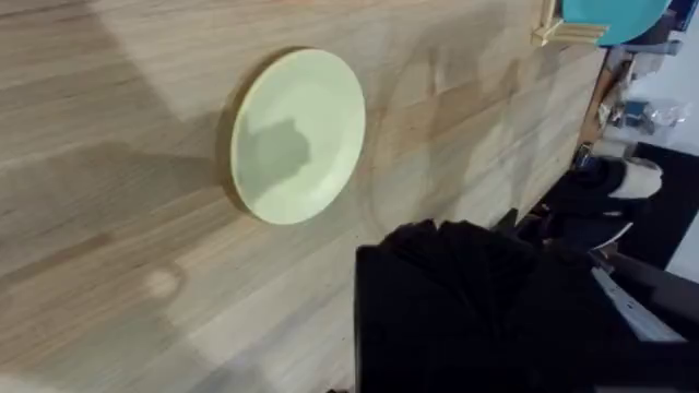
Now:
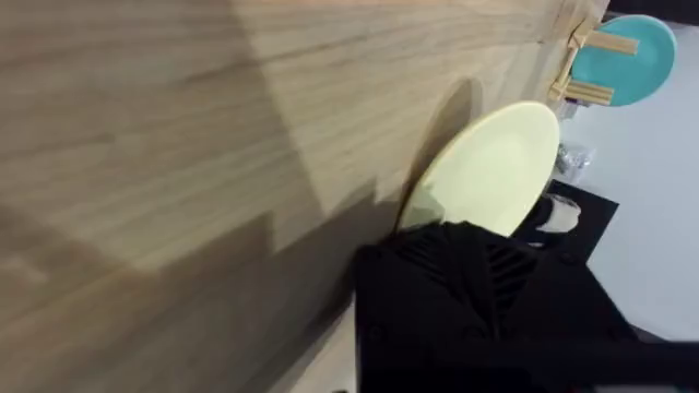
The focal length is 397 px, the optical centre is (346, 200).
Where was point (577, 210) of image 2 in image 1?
[658, 171]
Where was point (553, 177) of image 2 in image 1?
[635, 139]
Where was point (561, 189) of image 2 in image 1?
[653, 152]
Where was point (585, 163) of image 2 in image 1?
[680, 120]
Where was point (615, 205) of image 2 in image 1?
out of view
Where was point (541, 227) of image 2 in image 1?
[613, 194]
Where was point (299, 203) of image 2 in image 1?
[81, 117]
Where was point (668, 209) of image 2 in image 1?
out of view
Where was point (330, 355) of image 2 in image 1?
[204, 254]
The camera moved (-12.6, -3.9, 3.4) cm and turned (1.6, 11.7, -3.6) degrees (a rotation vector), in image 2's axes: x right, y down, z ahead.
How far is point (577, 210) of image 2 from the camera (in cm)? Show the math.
In image 1: (658, 171)
Lens distortion: small
Corrected for the turn = (658, 171) rotated by (-1.6, -11.7, 3.6) degrees = (544, 200)
Parallax in x = 544 - 577 = -33 px
Pixels from centre = 544 - 346 = 198 px
Depth = (focal length * move right - pixels from centre * move ahead) / parallax = (397 * (-12.6) - 198 * 3.4) / (-33) = (-5002.2 - 673.2) / (-33) = -5675.4 / (-33) = 172.0 cm
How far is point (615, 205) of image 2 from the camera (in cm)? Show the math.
In image 1: out of view, so can't triangulate
Depth by eye: about 232.7 cm
